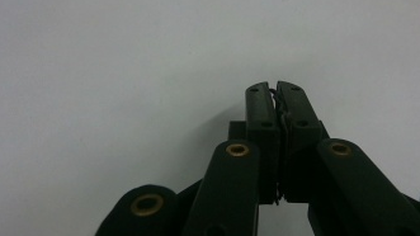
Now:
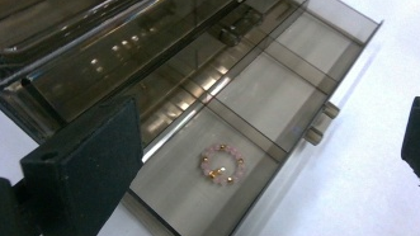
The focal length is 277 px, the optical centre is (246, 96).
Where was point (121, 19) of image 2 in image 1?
out of view
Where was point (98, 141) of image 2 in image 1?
on the gripper
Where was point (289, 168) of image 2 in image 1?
out of view
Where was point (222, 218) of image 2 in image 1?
out of view
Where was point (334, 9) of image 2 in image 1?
out of view
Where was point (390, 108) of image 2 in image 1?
out of view
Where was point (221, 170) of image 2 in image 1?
out of view
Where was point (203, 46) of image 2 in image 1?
out of view
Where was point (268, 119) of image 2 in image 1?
out of view
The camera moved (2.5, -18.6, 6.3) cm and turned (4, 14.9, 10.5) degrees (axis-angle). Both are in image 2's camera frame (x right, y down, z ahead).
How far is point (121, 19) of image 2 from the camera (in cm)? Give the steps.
In image 1: out of view, so can't triangulate
Estimated depth ≈ 9.6 cm
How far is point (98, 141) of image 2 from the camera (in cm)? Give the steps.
In image 1: it moves with the camera, so can't triangulate
Estimated depth ≈ 6.6 cm
